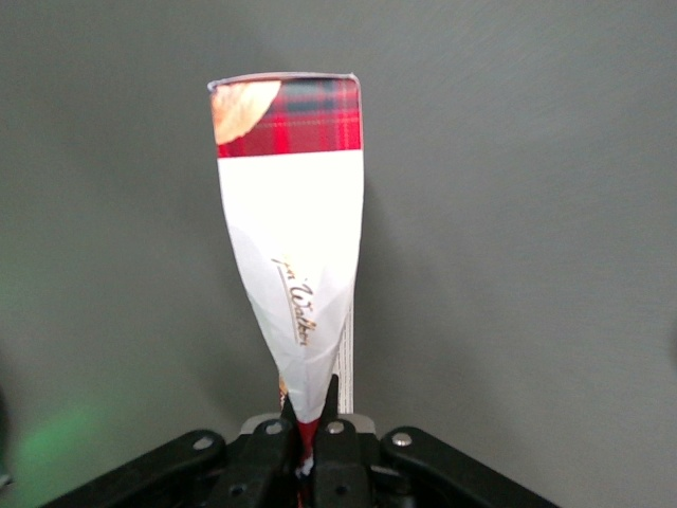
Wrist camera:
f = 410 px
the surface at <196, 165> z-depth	25.6 centimetres
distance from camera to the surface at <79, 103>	26.7 centimetres
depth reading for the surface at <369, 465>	10.8 centimetres
